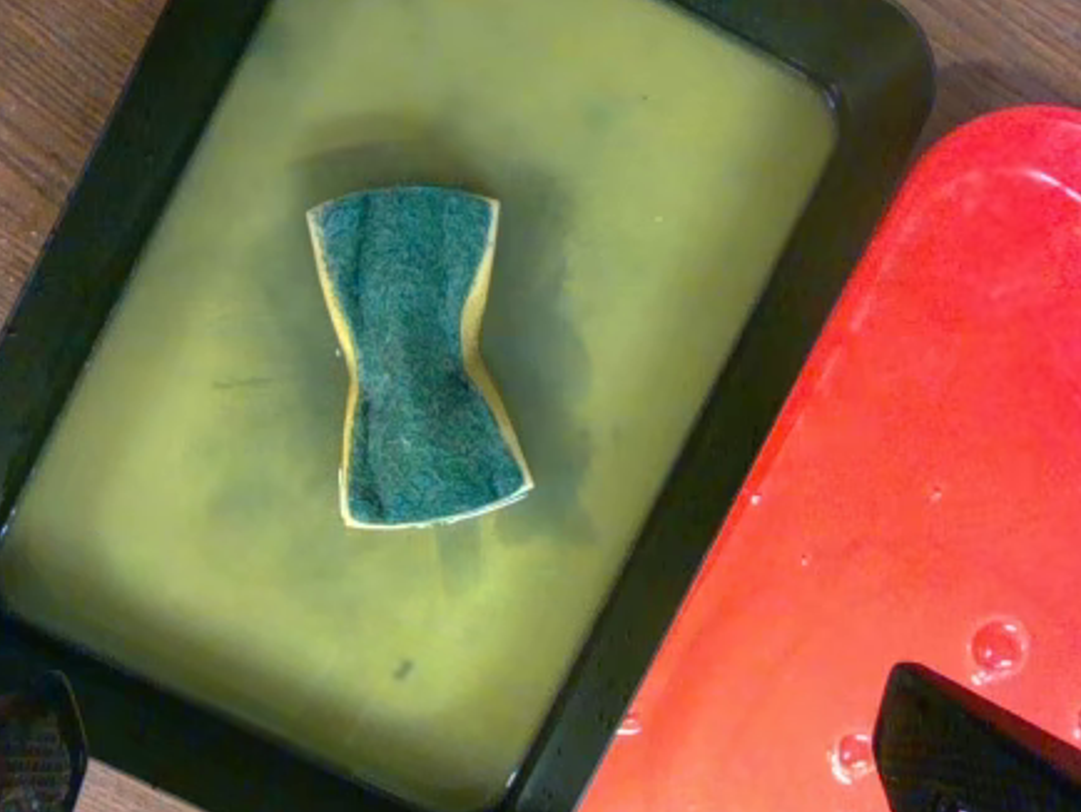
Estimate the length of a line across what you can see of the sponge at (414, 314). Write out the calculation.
Actual size ~ 9.0 cm
Edges: (400, 187), (439, 521)
Apparent size = sqrt((439 - 400)**2 + (521 - 187)**2) = 336 px
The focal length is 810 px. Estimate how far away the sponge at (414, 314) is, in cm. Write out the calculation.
Distance = focal length * actual size / apparent size = 810 * 9.0 / 336 = 21.7 cm
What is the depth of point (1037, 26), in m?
0.254
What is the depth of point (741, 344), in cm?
24.9
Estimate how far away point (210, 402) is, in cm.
24.1
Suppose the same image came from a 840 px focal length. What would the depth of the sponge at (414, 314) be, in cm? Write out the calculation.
Distance = focal length * actual size / apparent size = 840 * 9.0 / 336 = 22.5 cm
